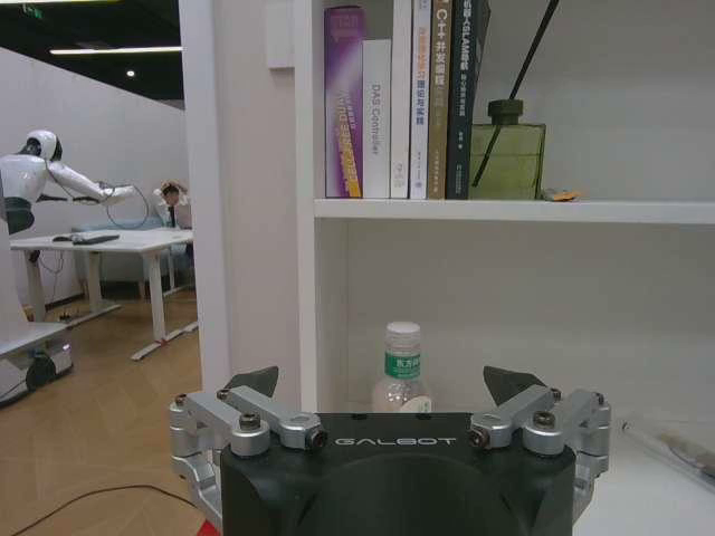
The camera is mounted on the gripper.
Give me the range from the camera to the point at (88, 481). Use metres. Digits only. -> 1.67
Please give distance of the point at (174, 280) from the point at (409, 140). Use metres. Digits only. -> 4.66
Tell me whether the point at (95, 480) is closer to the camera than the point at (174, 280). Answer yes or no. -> yes
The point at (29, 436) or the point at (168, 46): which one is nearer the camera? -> point at (29, 436)
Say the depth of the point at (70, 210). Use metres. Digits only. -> 3.90
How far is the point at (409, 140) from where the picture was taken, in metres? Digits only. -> 0.48
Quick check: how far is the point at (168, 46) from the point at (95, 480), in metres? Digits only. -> 5.71
